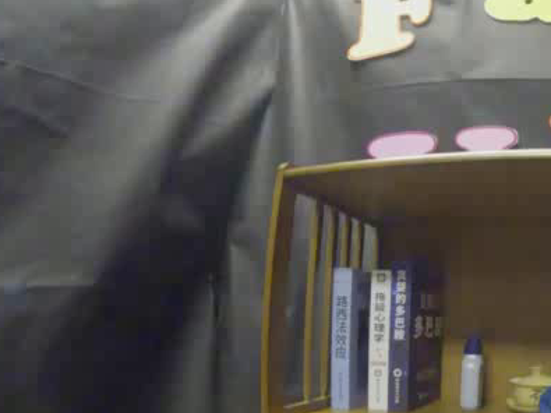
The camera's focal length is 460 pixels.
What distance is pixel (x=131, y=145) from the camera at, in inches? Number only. 33.6
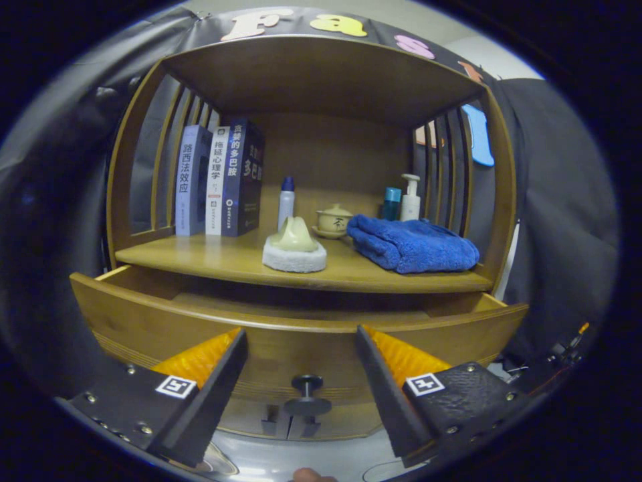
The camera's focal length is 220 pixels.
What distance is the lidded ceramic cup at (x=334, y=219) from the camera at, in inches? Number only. 18.0
